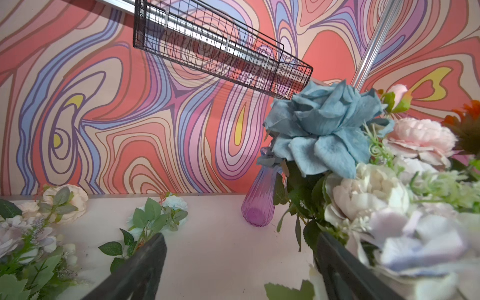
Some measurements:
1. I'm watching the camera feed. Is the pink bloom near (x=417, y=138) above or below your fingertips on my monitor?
above
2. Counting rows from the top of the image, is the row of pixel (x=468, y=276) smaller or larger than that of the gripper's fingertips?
larger
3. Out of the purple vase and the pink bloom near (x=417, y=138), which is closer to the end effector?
the pink bloom
